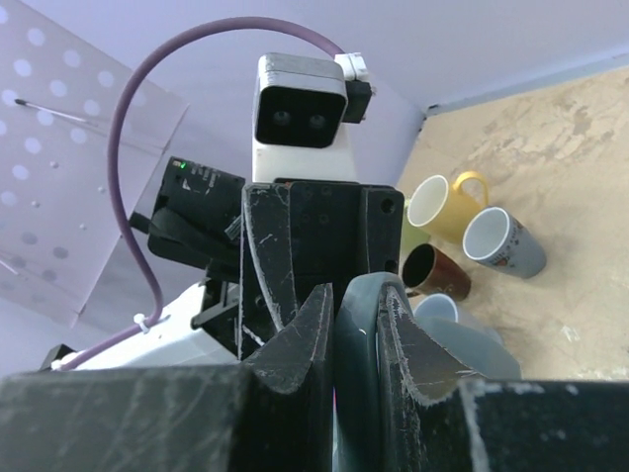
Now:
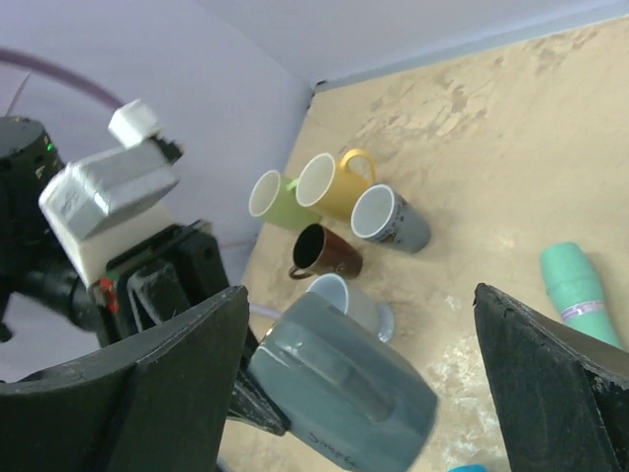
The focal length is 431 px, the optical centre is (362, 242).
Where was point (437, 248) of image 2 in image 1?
[553, 275]
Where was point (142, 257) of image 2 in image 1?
moved
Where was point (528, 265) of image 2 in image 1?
out of view
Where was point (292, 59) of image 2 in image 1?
[406, 85]
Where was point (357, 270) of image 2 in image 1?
[465, 292]
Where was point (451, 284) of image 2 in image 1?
[568, 313]
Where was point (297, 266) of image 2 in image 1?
[405, 284]
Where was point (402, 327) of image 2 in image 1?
[511, 354]
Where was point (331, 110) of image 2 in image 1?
[443, 133]
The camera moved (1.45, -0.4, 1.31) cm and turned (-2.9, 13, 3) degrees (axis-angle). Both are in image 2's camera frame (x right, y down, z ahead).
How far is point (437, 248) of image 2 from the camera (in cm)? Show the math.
Match in image 1: (553, 275)
Lens distortion: small
Without the rotation = (553, 275) rotated by (2.9, -13, -3) degrees = (446, 245)
Shift in x = 446 − 437 = 9 px, too small to triangulate
Depth by eye ≈ 54.0 cm
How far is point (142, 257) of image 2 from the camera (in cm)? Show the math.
Match in image 1: it moved, so can't triangulate
Depth by eye ≈ 22.6 cm
